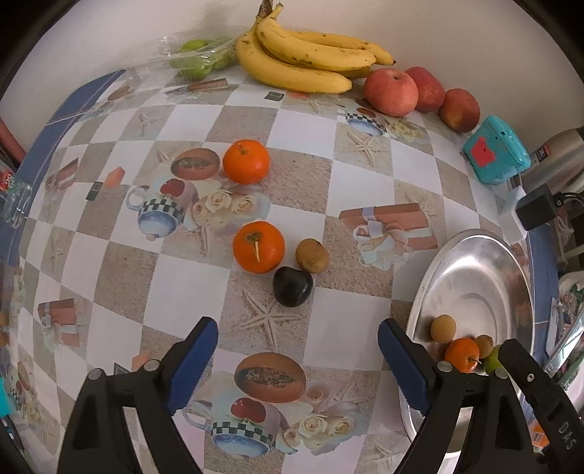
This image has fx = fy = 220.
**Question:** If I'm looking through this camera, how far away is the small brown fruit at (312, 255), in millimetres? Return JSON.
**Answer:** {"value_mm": 154}

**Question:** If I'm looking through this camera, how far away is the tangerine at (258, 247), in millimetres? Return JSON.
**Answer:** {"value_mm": 140}

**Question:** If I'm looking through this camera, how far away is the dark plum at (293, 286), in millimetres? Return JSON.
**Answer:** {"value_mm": 147}

